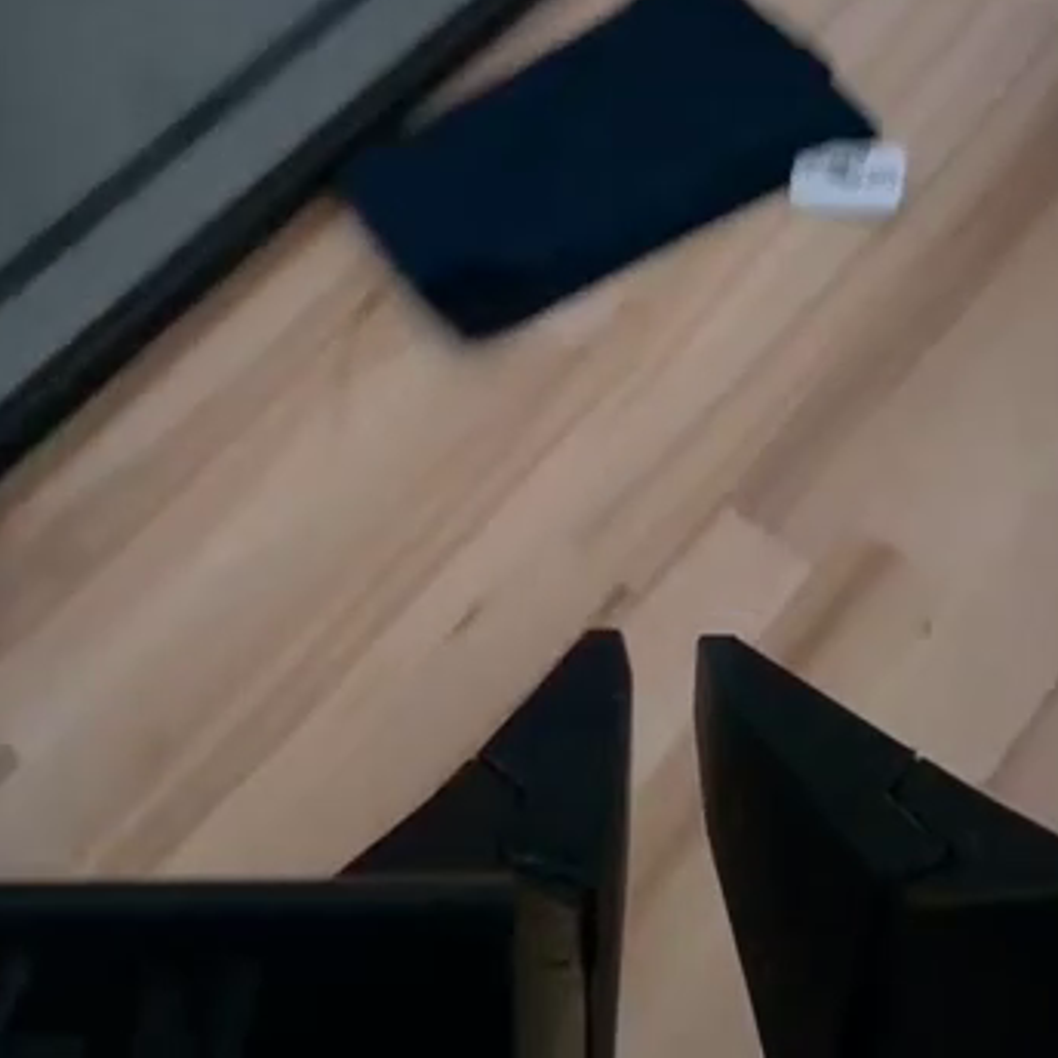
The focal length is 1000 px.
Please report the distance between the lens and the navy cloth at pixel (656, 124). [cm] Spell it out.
Forty-seven centimetres
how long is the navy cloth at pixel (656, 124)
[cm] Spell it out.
Twenty-two centimetres
